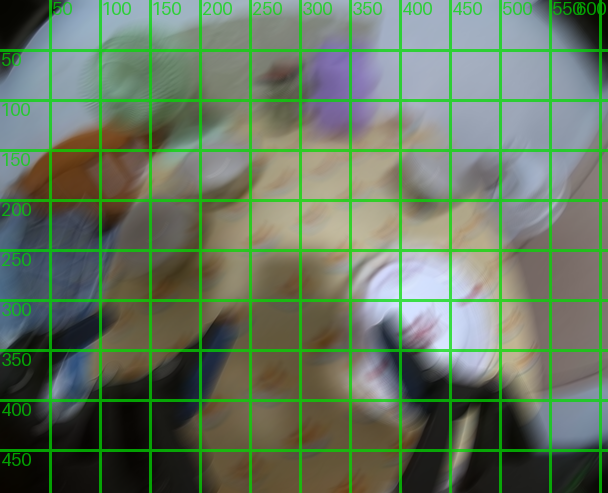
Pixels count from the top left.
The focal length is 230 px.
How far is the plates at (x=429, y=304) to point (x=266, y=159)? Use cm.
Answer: Roughly 36.4 cm in a straight line.
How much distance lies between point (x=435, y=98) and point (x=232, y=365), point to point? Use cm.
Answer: It's about 71.8 cm.
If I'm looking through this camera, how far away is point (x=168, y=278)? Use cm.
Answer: It's about 29.3 cm away.
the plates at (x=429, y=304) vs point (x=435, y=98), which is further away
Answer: That would be point (x=435, y=98).
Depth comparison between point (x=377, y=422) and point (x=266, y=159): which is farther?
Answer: Point (x=266, y=159) is deeper.
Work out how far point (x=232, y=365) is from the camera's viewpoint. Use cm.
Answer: Estimated at 24.3 cm.
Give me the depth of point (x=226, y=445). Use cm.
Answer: Depth: 19.4 cm.
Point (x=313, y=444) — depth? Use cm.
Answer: Maybe 19.8 cm.
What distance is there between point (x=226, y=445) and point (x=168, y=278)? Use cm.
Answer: 23.2 cm
